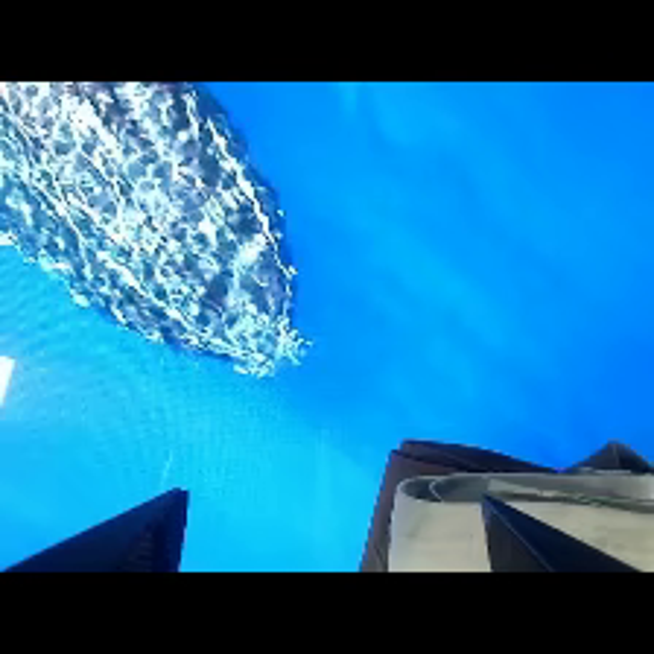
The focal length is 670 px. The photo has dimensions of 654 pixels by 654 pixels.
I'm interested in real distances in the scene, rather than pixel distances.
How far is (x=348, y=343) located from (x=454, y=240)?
0.280 ft

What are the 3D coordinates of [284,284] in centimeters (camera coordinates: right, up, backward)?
(0.0, 4.4, -37.2)

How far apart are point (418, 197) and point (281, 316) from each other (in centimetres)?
10.4

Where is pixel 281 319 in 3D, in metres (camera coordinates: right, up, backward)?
(-0.002, 0.025, -0.374)

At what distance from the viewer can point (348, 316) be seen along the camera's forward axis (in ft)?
1.252

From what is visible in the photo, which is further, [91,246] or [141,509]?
[91,246]

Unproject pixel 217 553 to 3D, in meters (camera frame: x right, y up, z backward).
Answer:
(-0.039, -0.108, -0.383)

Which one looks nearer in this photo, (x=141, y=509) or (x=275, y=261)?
(x=141, y=509)

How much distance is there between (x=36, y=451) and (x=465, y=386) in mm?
246

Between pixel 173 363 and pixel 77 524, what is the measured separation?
4.04 inches

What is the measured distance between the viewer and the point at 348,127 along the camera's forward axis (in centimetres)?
36.6

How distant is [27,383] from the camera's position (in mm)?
353

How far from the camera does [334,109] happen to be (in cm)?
36.3

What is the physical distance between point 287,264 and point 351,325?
0.051m

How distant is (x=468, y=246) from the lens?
389mm

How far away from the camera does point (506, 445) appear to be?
410mm

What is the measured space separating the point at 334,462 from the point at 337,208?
0.476 ft

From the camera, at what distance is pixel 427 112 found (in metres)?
0.374

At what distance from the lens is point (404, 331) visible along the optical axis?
0.389 m

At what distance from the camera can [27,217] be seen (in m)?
0.341

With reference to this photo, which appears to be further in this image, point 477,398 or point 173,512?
point 477,398
